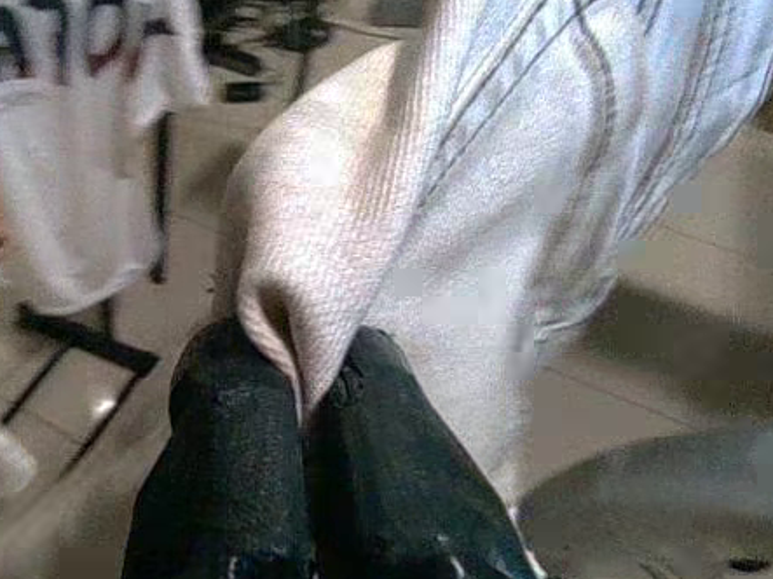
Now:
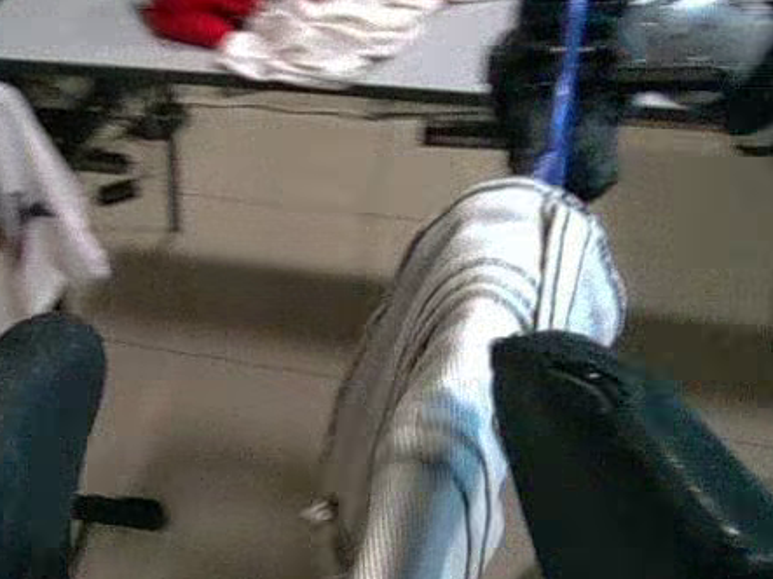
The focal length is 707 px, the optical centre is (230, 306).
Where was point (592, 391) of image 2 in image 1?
on the gripper
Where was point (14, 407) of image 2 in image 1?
on the gripper
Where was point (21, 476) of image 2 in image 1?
on the gripper
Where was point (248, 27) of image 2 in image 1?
out of view
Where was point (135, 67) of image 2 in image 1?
out of view
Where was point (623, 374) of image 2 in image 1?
on the gripper
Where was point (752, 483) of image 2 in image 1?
on the gripper
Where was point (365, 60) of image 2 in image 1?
out of view
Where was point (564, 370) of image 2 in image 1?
on the gripper
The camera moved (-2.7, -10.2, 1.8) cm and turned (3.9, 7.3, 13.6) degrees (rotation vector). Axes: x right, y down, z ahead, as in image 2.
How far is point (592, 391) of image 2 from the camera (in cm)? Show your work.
Match in image 1: it moves with the camera, so can't triangulate
Depth by eye ≈ 7.6 cm
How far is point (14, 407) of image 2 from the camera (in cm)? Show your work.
Match in image 1: it moves with the camera, so can't triangulate
Depth by eye ≈ 7.2 cm
